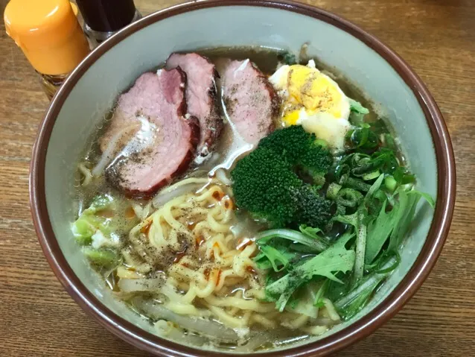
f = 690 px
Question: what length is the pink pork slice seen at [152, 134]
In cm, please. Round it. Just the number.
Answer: 7

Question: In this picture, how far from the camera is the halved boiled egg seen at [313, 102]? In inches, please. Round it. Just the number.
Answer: 14

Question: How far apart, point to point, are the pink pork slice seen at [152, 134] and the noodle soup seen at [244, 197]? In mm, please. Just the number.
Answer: 64

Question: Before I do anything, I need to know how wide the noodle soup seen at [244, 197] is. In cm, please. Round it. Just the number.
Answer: 17

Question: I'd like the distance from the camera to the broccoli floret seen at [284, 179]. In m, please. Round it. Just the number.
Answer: 0.32

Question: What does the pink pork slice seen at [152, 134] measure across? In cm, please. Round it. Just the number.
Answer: 4

